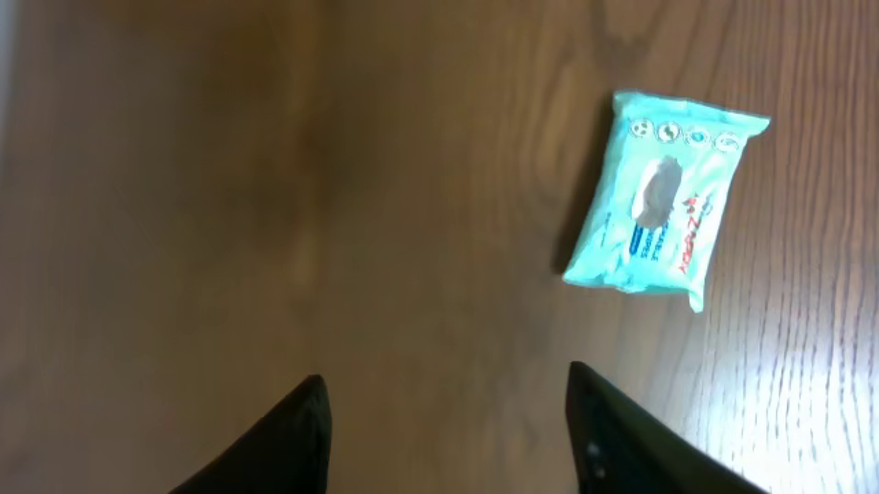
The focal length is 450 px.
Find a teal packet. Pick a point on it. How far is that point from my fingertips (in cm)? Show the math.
Where the fingertips would meet: at (434, 408), depth ~ 9.5 cm
Teal packet: at (679, 137), depth ~ 27.0 cm
Forward = object depth - fingertip depth = 27.0 - 9.5 = 17.5 cm
Right of the fingertips ~ 14.9 cm
Down from the fingertips ~ -10.0 cm
Distance = sqrt(forward**2 + right**2 + down**2) = sqrt(17.5**2 + 14.9**2 + (-10.0)**2) = 25.1 cm
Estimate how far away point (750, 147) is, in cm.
27.8
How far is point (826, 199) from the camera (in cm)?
26.9
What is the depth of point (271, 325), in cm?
33.5
